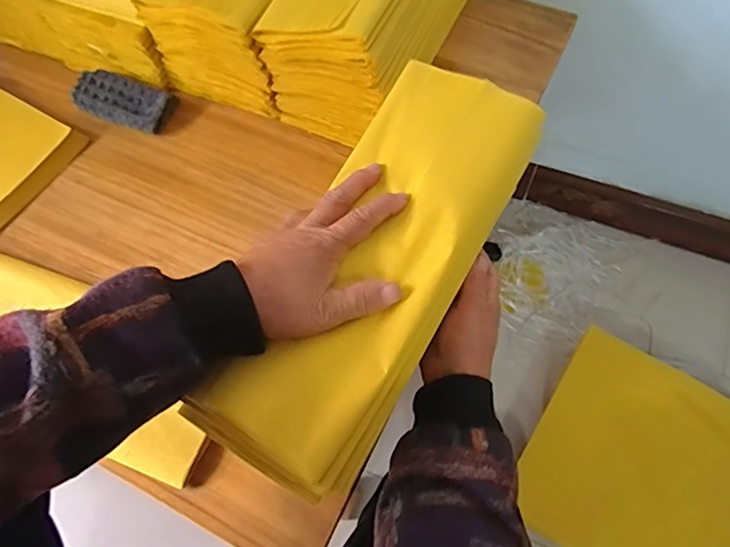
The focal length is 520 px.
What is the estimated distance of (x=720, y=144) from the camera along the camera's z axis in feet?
2.516

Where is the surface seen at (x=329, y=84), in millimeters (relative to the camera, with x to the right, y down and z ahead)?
(-34, -181, 494)

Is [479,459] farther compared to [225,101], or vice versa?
[225,101]

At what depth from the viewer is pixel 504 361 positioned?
0.889 metres

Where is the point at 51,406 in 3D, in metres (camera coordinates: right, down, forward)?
(-0.162, 0.068, 0.270)

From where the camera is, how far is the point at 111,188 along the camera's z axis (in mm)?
554

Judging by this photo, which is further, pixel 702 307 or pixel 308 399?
pixel 702 307

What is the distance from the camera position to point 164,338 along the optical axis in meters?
0.297

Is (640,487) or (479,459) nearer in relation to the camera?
(479,459)

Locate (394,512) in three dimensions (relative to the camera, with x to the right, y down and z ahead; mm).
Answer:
(21, 166, 360)

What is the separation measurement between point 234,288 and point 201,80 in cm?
33.6

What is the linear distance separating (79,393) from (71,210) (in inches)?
13.24

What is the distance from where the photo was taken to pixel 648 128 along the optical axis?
0.796 meters

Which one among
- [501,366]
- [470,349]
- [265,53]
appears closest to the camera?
[470,349]

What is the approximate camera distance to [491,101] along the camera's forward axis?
0.402 meters

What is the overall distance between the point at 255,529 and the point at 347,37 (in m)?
0.401

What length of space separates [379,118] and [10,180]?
0.407m

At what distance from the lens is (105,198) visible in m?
0.551

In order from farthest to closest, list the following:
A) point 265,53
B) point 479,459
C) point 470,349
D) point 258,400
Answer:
point 265,53 → point 470,349 → point 479,459 → point 258,400

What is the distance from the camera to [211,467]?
1.392ft

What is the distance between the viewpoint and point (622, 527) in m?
0.695

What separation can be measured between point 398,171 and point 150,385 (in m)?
0.230

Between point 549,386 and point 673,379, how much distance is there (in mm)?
200
